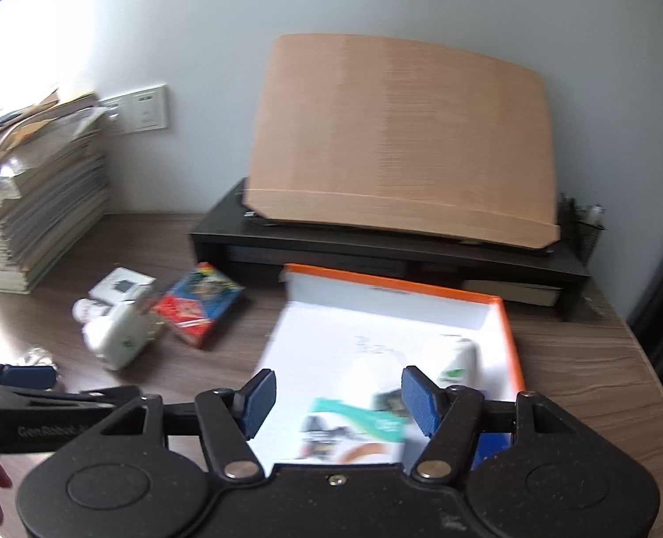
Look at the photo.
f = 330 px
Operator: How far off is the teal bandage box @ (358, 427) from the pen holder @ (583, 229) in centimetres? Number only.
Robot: 48.2
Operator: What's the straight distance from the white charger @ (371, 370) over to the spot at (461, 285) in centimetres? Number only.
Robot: 19.0
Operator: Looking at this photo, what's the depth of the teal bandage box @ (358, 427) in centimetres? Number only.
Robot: 21.2
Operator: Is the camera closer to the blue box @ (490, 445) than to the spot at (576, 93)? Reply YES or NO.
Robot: YES
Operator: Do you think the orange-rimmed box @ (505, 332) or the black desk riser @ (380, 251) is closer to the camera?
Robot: orange-rimmed box
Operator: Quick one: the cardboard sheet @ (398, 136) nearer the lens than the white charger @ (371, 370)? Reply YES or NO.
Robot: NO
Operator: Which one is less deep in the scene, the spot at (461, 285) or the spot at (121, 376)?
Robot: spot at (121, 376)
